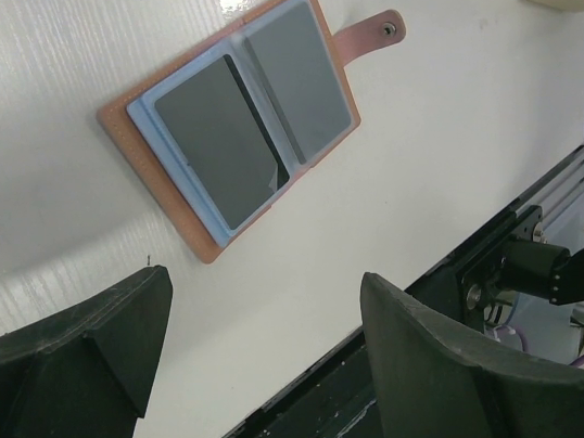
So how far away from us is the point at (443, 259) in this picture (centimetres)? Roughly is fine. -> 44
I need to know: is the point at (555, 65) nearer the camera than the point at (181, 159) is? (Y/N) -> N
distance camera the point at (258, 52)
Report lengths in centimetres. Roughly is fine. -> 25
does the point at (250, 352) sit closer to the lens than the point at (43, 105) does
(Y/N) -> N
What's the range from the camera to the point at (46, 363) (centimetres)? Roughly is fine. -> 7
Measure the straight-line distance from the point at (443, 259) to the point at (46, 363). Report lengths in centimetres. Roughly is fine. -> 42
